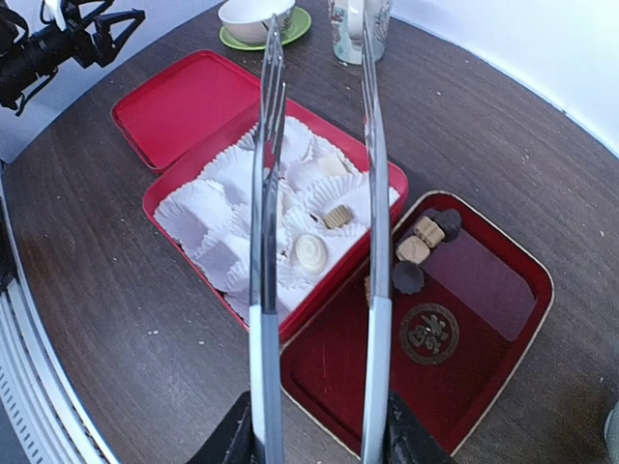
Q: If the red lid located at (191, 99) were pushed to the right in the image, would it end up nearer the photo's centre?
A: Yes
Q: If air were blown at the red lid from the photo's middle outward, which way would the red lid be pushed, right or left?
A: Left
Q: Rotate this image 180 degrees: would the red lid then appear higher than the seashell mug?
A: Yes
